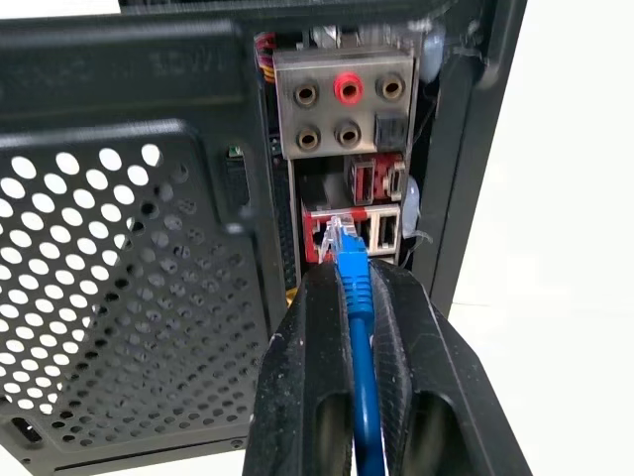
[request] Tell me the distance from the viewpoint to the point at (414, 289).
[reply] 7.4 cm
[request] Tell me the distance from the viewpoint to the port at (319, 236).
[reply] 13.9 cm
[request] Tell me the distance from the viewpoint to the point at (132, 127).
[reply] 10.1 cm
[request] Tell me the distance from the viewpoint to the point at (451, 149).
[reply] 12.3 cm
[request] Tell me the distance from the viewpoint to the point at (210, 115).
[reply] 10.3 cm
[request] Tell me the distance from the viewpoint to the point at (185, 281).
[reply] 12.7 cm
